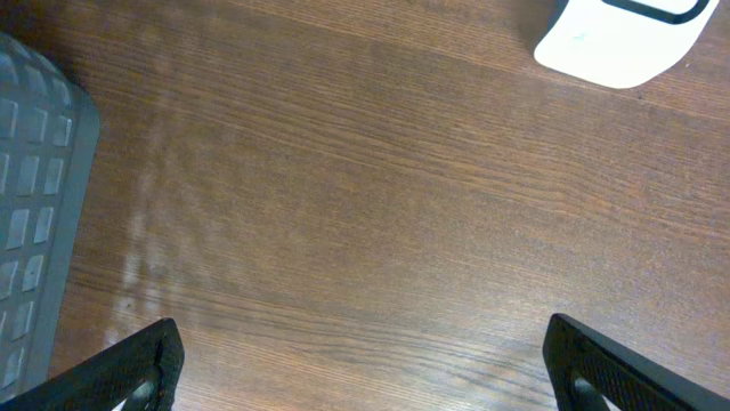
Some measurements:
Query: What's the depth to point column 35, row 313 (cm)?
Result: Around 28.5 cm.
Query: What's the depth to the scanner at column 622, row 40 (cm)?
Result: Around 25.3 cm.
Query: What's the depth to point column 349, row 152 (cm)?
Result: Around 31.6 cm.
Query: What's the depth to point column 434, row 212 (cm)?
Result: Around 31.7 cm.
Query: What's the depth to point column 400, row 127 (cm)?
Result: Around 31.6 cm.
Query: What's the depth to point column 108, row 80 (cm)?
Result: Around 31.5 cm.
